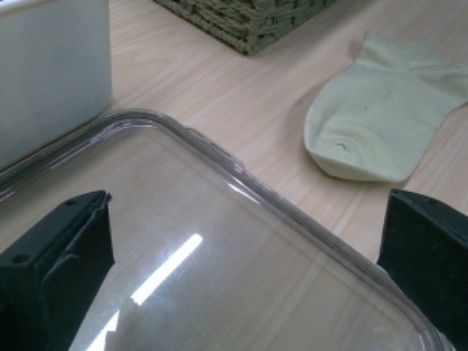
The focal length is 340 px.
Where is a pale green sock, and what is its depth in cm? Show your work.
Position in the image: (381, 107)
Opposite edges: (343, 71), (430, 141)
Size in the image = sqrt((430 - 343)**2 + (141 - 71)**2) = 112 px
Real size ~ 7.8 cm
Distance from the camera = focal length * real size / size in the image = 340 * 7.8 / 112 = 23.7 cm
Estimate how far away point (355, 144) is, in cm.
20.8
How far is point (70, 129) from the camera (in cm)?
17.5
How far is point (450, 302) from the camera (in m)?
0.07
